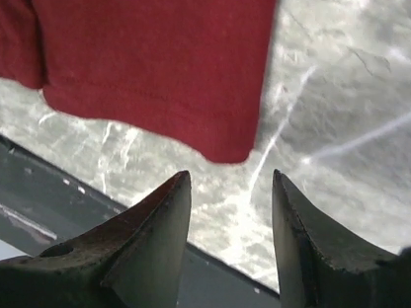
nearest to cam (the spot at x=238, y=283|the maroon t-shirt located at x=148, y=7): the maroon t-shirt located at x=148, y=7
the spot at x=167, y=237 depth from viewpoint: 0.109 m
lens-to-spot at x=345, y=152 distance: 0.167 m
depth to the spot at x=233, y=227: 0.228 m
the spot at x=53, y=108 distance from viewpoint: 0.209 m
